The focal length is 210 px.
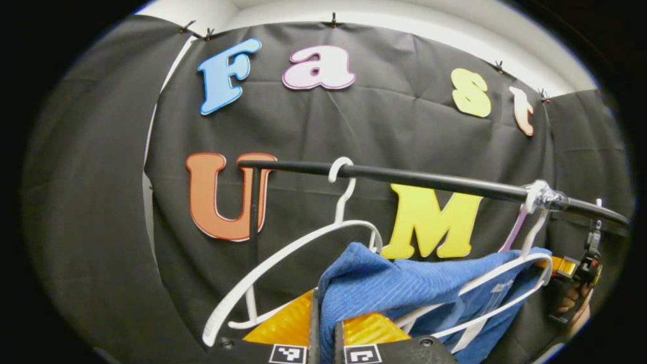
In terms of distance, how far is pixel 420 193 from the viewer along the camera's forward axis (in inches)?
19.60

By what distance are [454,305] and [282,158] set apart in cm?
51.4

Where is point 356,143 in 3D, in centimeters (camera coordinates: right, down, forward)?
(8.7, -11.9, 52.9)

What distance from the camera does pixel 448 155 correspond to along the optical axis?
509 millimetres

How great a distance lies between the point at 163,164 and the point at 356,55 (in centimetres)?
75.1

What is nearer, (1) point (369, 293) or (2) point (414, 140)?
(1) point (369, 293)

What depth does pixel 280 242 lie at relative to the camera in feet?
1.717

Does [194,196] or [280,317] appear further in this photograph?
[194,196]

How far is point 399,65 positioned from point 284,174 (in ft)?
1.801

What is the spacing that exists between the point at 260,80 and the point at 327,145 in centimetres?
32.9

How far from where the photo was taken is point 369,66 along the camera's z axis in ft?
1.774

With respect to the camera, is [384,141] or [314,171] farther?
[384,141]

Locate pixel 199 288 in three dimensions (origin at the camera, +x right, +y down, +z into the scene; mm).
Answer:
(-459, 421, 540)

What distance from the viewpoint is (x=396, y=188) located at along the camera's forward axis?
49.8cm

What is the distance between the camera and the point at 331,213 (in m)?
0.514

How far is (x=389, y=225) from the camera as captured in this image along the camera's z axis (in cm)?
50.7

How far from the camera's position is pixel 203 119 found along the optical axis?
21.46 inches

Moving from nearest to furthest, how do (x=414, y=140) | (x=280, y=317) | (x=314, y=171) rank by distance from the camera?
(x=280, y=317) < (x=314, y=171) < (x=414, y=140)

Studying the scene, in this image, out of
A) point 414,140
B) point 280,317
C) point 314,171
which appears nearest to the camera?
point 280,317

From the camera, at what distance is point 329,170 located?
0.785 feet

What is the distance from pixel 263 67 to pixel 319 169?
54.5 cm

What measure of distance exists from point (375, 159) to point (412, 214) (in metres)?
0.194

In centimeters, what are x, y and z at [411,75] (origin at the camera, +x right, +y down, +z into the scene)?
(27.7, -40.0, 53.1)
